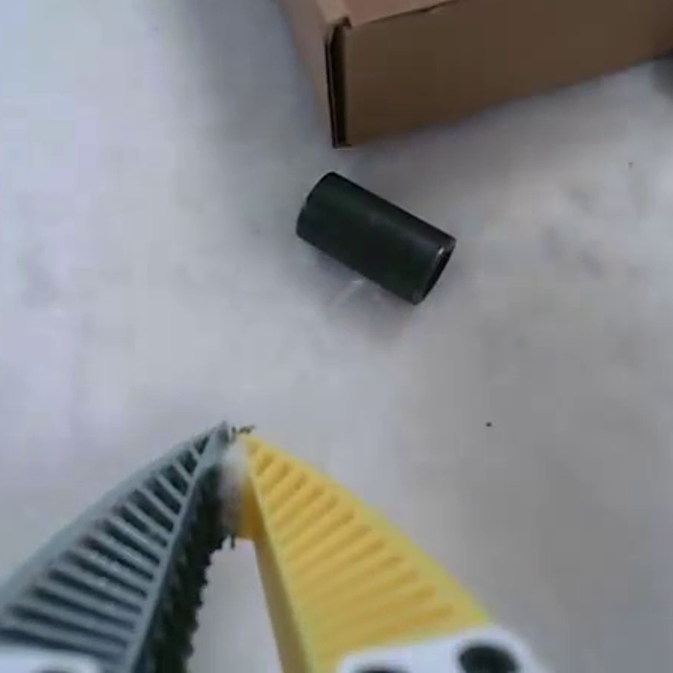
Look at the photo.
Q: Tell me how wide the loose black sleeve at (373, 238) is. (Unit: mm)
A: Best guess: 18 millimeters.
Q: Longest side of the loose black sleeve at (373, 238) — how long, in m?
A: around 0.038 meters
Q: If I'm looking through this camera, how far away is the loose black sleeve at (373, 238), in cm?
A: That's 16.4 centimeters.
